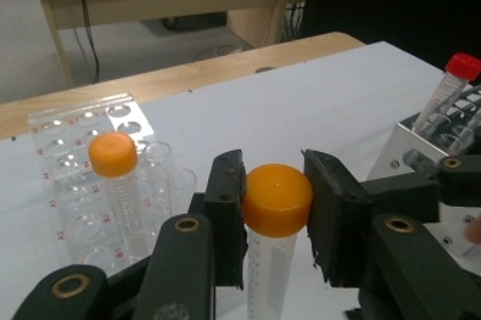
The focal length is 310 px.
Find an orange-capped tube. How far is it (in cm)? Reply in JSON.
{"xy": [277, 197], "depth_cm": 9.3}
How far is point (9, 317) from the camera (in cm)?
19.8
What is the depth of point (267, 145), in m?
0.340
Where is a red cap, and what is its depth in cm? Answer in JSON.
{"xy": [464, 66], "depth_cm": 21.9}
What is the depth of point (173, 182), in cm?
15.3
